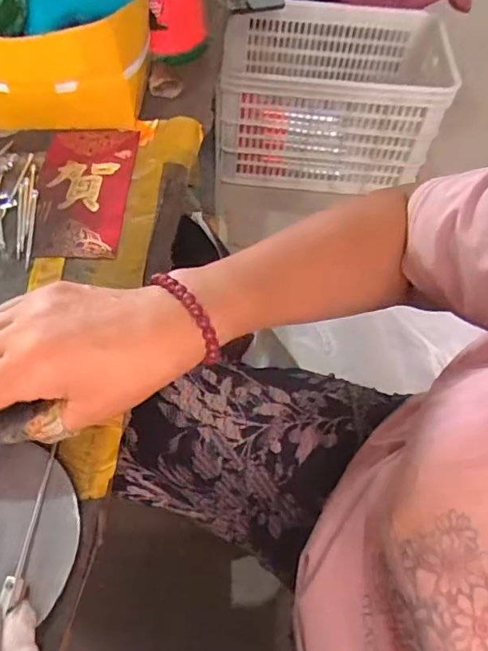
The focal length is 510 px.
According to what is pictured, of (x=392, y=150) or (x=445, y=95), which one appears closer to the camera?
(x=445, y=95)

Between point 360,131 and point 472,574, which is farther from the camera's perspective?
point 360,131

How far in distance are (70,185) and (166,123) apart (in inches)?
4.83

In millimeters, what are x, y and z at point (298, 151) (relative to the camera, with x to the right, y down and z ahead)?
(132, -427, 1290)

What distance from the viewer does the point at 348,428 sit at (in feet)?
1.621

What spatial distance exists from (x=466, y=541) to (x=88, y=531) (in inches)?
8.40

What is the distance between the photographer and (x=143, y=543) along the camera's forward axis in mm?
803

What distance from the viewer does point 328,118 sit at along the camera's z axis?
1.213m

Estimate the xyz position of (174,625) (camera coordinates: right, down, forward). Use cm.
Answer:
(-10.8, 46.4, 77.2)

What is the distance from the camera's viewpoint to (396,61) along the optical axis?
142.0 cm

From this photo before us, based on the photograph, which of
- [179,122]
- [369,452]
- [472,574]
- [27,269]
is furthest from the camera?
[179,122]

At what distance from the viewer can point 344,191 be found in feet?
4.489

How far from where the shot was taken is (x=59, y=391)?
0.891 ft

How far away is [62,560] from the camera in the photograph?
27.7 centimetres

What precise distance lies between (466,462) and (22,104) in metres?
0.481

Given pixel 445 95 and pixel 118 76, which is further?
pixel 445 95

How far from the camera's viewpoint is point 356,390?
1.827ft

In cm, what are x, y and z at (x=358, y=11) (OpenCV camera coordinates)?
(29.0, -79.9, 136.4)

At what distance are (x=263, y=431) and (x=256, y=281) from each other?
0.179 meters

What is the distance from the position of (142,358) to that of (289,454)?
0.749 feet

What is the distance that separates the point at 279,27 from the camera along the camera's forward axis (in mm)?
1381

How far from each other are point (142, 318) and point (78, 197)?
220 mm

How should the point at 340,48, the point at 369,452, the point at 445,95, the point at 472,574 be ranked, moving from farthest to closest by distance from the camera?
the point at 340,48 > the point at 445,95 > the point at 369,452 > the point at 472,574
